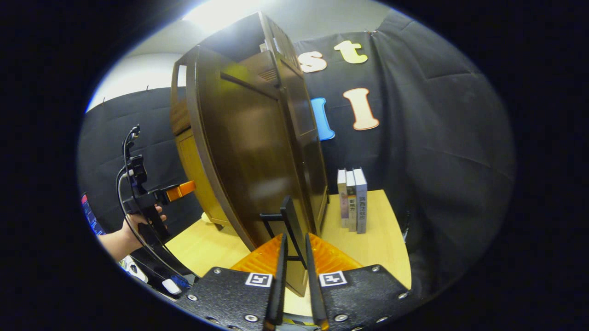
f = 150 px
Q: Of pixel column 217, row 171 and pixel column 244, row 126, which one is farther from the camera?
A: Pixel column 244, row 126.
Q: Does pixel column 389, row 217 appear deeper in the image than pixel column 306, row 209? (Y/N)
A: Y.
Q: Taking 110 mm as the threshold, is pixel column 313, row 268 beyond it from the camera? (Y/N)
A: N.
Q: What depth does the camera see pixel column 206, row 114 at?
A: About 90 mm.
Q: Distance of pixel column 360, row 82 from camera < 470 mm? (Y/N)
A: N.
